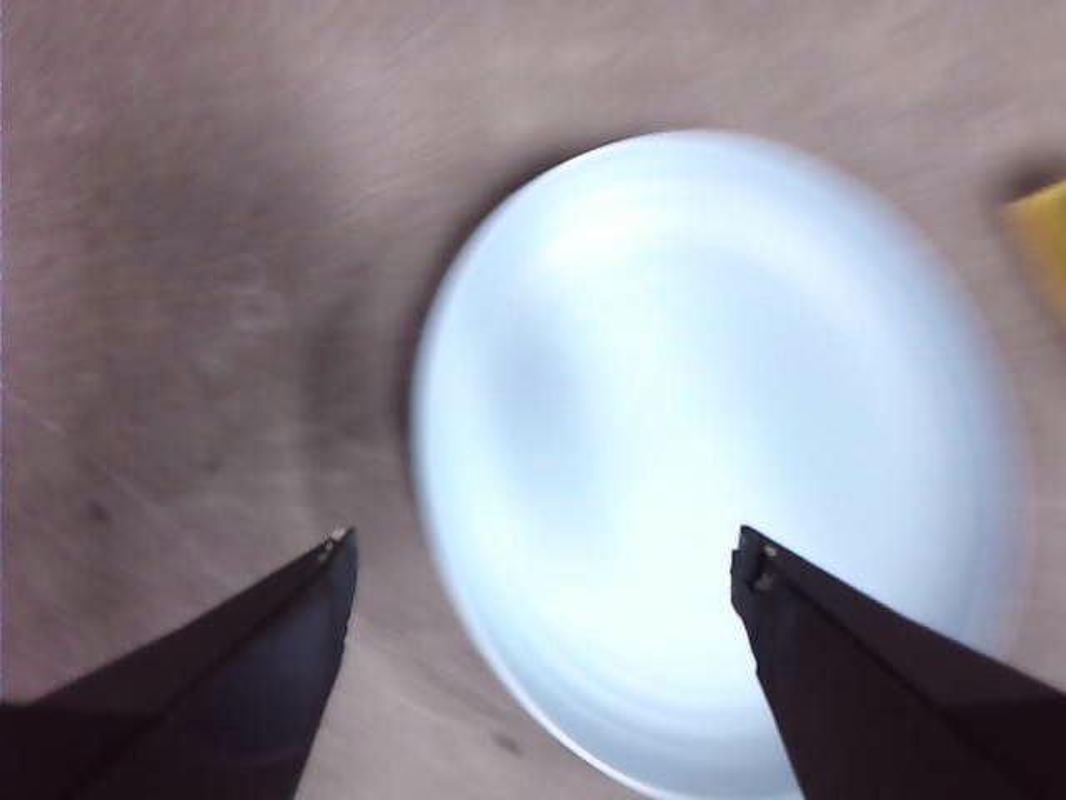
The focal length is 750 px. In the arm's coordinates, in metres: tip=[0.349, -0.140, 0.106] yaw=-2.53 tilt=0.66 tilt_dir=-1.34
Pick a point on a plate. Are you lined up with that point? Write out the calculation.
Plate: at (693, 337)
Spot straight below the gripper: (472, 568)
Gap right in the picture ~ 0.072 m
Gap up in the picture ~ 0.074 m
Picture right, in the arm's axes = (cos(yaw), sin(yaw)) = (cos(-2.53), sin(-2.53)) = (-0.819, -0.574)
Picture up, in the arm's axes = (-sin(yaw), cos(yaw)) = (0.574, -0.819)
Move = gap right * picture right + gap up * picture up = 0.072 * (-0.819, -0.574) + 0.074 * (0.574, -0.819) = (-0.016, -0.102) m
Goal = tip + move = (0.349, -0.140) + (-0.016, -0.102) = (0.333, -0.242) m
Distance to move = sqrt((-0.016)**2 + (-0.102)**2) = 0.103 m
Lined up (within 0.02 m)? 0.103 >= 0.02, so no
